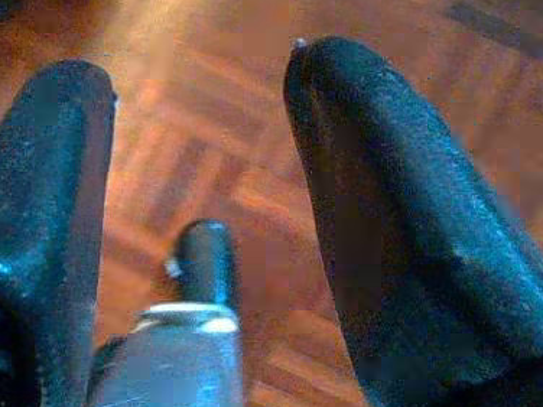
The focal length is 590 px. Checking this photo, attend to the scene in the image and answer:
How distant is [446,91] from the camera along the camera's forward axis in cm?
69.7

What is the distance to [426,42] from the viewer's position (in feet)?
2.248

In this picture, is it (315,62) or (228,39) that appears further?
(228,39)

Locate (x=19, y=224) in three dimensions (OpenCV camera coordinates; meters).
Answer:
(-0.026, 0.002, 0.057)

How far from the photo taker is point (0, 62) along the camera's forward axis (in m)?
0.639

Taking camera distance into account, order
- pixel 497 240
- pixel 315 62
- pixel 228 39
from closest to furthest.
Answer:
pixel 497 240 < pixel 315 62 < pixel 228 39

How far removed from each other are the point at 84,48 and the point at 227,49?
0.551 ft

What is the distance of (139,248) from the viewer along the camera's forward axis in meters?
0.687

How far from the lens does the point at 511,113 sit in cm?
71.0

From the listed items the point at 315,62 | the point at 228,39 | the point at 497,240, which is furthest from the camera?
the point at 228,39

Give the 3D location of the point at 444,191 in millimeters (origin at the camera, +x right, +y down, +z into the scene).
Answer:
(18, -1, 64)

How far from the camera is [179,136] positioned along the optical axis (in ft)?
2.197

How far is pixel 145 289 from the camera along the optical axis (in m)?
0.696

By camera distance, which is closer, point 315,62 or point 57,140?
point 57,140

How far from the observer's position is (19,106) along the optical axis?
2.78 inches

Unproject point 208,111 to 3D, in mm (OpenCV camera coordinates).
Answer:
(-75, -106, 668)

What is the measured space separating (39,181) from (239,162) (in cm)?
62.0

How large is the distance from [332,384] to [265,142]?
29.7 centimetres

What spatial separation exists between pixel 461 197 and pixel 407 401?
0.083ft

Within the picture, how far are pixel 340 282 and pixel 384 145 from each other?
0.072 ft

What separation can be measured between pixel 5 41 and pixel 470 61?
1.790 ft

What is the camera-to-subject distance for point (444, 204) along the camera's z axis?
0.063 m

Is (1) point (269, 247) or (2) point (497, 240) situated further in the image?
(1) point (269, 247)
